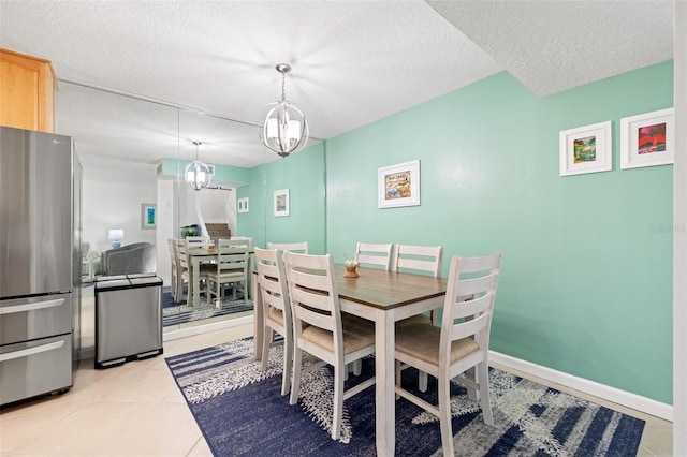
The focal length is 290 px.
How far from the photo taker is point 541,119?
7.32ft

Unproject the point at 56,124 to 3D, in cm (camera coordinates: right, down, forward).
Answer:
(-232, -84, 234)

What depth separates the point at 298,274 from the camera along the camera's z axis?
1.67 meters

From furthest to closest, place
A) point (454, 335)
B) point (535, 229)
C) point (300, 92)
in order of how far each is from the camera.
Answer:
point (300, 92)
point (535, 229)
point (454, 335)

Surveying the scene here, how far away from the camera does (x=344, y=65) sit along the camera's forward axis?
7.48 ft

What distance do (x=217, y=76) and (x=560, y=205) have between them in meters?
2.90

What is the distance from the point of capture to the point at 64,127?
2906 millimetres

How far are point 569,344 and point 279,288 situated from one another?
2120mm

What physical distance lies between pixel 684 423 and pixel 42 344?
2.97 meters

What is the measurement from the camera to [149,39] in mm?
1921

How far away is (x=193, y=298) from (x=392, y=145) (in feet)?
9.50

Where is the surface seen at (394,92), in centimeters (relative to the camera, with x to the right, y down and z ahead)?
(48, -129, 275)

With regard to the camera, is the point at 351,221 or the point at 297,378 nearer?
the point at 297,378

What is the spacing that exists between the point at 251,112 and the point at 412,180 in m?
1.92

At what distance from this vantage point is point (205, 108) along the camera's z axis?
10.2 feet

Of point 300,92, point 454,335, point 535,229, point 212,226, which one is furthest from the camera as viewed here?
point 212,226

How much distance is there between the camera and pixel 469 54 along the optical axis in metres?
2.13

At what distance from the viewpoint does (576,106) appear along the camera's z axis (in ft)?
6.84

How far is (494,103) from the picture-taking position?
2461 mm

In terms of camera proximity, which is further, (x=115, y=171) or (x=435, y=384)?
(x=115, y=171)

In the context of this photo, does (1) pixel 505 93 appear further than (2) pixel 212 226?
No

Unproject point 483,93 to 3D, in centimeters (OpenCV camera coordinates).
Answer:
(122, -117, 252)

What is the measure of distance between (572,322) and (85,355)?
3995 mm
